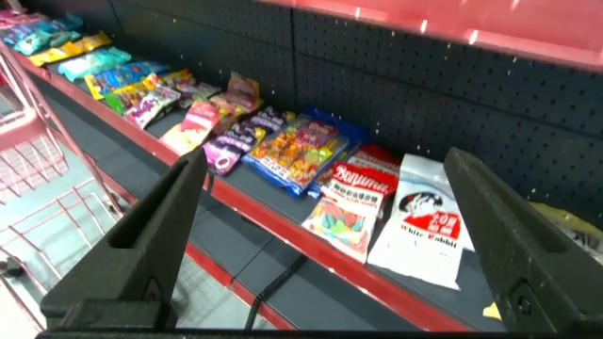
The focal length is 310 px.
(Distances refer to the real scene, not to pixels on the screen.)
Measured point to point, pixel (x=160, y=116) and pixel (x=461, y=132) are 72.3cm apart.
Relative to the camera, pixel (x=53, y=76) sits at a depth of 104.0cm.
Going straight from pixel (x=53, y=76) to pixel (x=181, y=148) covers 70.7cm.
